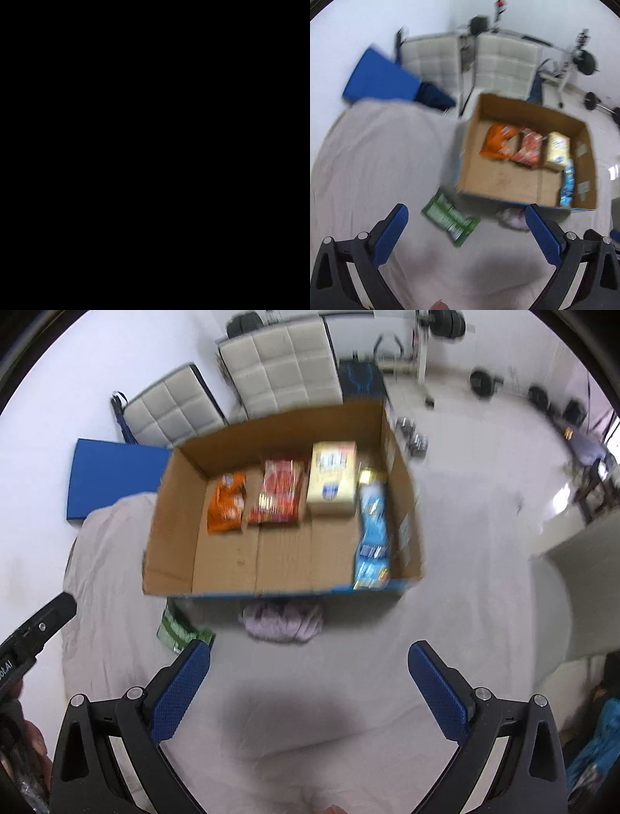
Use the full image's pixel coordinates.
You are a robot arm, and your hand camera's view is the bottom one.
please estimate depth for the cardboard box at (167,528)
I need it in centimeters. 30.7
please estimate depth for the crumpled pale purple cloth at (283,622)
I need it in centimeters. 28.8
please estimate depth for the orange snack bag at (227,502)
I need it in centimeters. 34.8
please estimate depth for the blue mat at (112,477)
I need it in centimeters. 57.3
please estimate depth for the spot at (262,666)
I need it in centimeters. 30.7
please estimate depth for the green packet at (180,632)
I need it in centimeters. 31.2
